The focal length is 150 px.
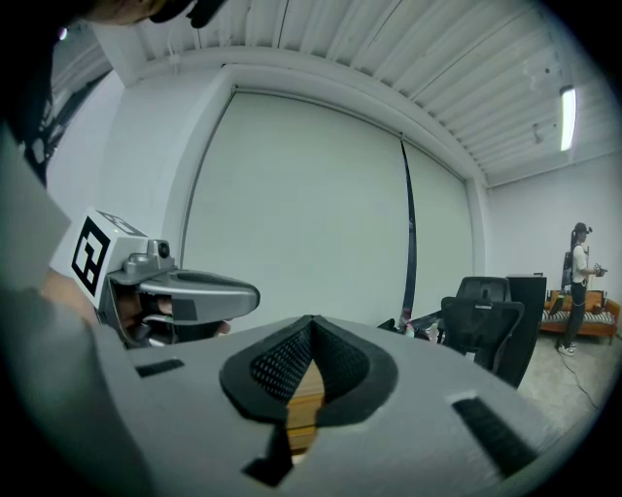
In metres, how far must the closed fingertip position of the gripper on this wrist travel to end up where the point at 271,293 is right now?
0.841

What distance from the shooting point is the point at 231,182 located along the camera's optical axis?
0.830 meters

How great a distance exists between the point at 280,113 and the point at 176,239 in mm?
1214

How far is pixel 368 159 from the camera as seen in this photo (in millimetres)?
1183

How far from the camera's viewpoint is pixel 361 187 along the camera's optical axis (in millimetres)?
1130

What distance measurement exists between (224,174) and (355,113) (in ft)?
4.510

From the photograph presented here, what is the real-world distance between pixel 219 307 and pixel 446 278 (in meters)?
2.176

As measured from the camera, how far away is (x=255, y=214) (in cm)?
86.7

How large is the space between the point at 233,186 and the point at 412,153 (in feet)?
6.361

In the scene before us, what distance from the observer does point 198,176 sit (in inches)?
29.96

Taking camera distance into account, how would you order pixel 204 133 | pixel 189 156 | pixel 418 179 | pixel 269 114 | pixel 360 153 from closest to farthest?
pixel 189 156 → pixel 204 133 → pixel 269 114 → pixel 360 153 → pixel 418 179

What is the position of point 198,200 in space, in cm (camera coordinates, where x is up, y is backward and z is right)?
(28.2, -76.1, -71.7)

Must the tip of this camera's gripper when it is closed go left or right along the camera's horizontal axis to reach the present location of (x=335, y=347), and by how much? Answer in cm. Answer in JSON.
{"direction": "right", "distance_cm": 2.0}

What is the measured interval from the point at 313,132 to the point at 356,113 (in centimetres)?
61.5

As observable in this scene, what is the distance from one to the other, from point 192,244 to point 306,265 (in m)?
0.729

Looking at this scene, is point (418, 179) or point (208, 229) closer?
point (208, 229)

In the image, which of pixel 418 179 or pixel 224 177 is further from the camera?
pixel 418 179

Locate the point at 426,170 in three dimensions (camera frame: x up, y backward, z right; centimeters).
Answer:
(94.3, -145.5, 141.5)

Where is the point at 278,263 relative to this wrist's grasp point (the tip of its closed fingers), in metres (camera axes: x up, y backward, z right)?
(-0.061, -0.788, -0.210)

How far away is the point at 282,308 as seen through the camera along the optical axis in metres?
0.883

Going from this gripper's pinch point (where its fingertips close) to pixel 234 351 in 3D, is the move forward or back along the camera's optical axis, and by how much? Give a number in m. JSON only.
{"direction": "back", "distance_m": 0.056}

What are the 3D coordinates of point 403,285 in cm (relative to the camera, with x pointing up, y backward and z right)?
(-38.3, -123.1, 85.2)

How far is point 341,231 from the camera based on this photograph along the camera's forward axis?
3.435ft

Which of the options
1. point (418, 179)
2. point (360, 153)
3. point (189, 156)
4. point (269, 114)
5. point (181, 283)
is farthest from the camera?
point (418, 179)

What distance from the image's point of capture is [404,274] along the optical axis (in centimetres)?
124.2

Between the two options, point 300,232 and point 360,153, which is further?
point 360,153

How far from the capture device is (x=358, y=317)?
105.4 centimetres
